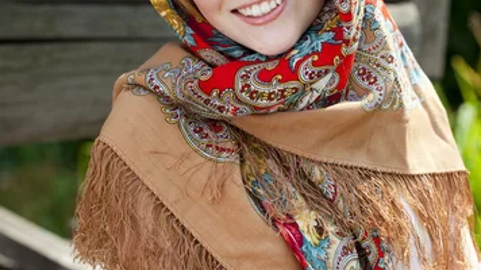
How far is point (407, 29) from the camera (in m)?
3.430
